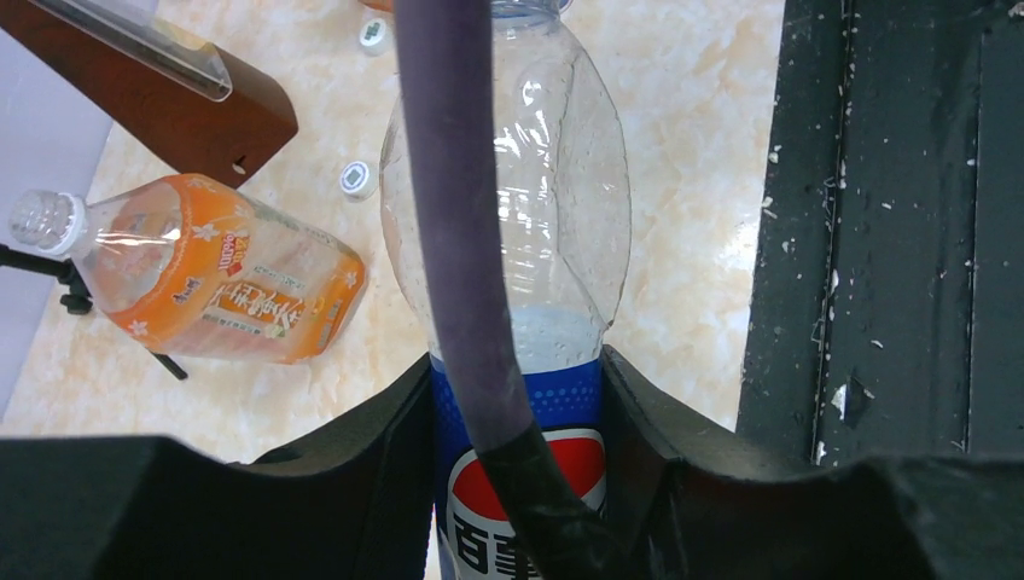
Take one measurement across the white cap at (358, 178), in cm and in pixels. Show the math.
True size ~ 3.5 cm
Endpoints: (358, 161), (358, 201)
Size in the image = 201 - 161 = 40 px
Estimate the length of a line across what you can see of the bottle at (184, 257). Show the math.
True size ~ 9.9 cm
Endpoints: (144, 343), (219, 184)
Size in the image = sqrt((219 - 144)**2 + (343 - 184)**2) = 176 px
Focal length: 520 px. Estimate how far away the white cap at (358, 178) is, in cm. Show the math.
Depth = focal length * true size / size in the image = 520 * 3.5 / 40 = 45.5 cm
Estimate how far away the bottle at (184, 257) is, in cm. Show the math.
Depth = focal length * true size / size in the image = 520 * 9.9 / 176 = 29.2 cm
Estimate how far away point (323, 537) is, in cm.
6.1
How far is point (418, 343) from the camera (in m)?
0.38
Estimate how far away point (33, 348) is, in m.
0.56
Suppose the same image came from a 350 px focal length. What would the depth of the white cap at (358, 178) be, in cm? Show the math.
Depth = focal length * true size / size in the image = 350 * 3.5 / 40 = 30.6 cm
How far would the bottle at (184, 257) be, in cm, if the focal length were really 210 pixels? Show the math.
Depth = focal length * true size / size in the image = 210 * 9.9 / 176 = 11.8 cm
